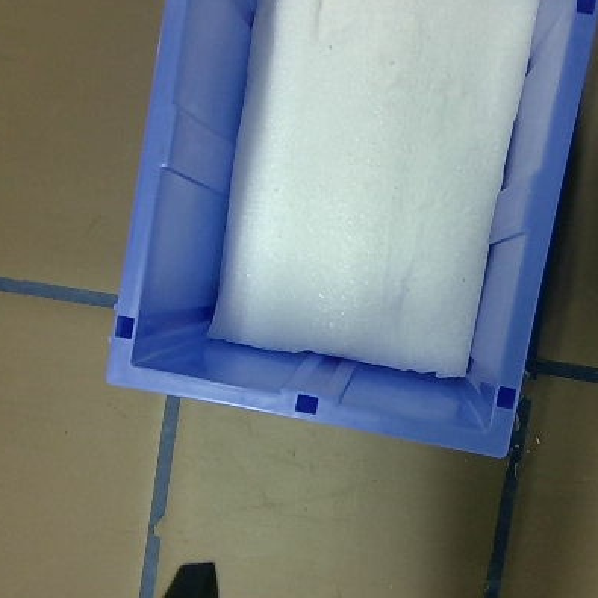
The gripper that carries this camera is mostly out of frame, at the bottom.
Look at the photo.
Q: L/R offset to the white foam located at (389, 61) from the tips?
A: Left: 0.4 cm.
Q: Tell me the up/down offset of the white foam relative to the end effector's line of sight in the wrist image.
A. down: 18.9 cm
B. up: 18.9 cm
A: B
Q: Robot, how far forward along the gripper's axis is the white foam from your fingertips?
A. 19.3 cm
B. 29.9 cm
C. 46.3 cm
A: B
